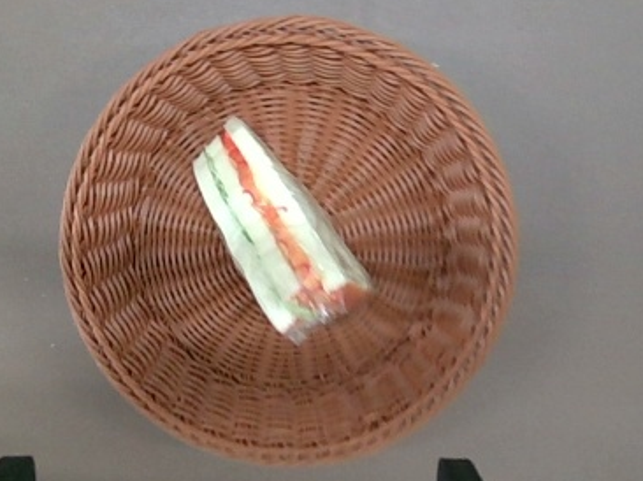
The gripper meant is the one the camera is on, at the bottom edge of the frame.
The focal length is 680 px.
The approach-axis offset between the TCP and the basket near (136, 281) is 12.7 inches.
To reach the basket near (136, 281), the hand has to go left.
